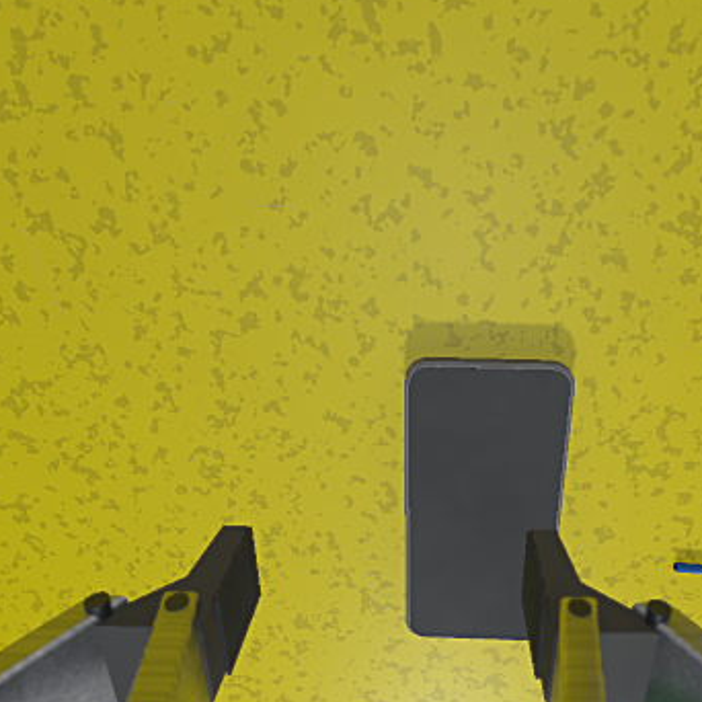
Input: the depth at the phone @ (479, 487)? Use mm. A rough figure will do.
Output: 257
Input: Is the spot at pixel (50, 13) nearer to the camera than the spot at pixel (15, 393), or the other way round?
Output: spot at pixel (50, 13)
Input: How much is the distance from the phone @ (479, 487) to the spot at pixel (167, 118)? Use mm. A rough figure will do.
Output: 189
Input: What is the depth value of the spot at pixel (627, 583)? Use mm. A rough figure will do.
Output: 270
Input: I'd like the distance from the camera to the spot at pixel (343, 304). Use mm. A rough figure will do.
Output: 251
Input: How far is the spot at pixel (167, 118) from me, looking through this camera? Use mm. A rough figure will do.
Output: 240
